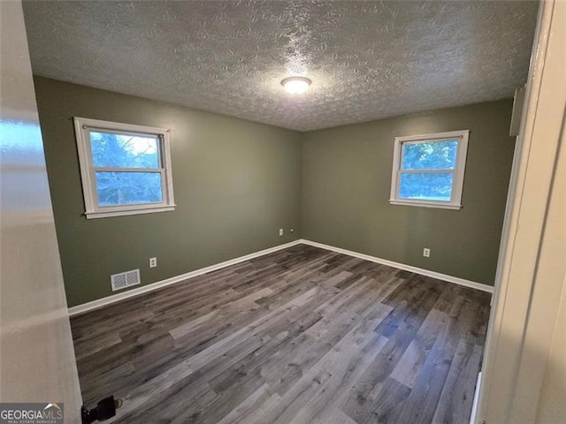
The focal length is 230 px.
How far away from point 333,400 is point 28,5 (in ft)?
9.37

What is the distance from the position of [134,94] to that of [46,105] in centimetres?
77

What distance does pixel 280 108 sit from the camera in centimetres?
307

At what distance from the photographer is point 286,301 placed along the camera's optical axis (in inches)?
104

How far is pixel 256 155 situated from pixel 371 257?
103 inches

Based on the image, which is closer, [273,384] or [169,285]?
[273,384]

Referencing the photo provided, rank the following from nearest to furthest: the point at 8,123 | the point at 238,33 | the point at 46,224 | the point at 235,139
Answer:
the point at 8,123 < the point at 46,224 < the point at 238,33 < the point at 235,139

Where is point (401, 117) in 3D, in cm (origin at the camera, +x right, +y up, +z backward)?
(172, 137, -334)

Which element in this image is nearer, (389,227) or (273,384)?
(273,384)

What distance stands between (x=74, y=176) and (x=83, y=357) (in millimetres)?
1675

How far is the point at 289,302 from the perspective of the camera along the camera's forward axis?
262 cm

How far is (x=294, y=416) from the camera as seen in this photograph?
139 cm

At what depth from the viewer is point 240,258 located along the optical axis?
12.7 feet

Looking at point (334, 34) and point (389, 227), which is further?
point (389, 227)

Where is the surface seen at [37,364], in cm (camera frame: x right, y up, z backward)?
(-41, -25, -38)

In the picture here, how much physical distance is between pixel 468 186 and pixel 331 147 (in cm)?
214

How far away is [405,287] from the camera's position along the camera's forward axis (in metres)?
2.97

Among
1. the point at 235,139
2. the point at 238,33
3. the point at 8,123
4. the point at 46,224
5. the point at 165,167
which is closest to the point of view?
the point at 8,123

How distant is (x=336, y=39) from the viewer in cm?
153

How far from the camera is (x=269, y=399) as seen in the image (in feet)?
4.89

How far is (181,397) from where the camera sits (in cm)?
151

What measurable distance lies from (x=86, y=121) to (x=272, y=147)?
258cm

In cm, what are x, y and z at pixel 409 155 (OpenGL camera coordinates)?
(186, 83, -339)
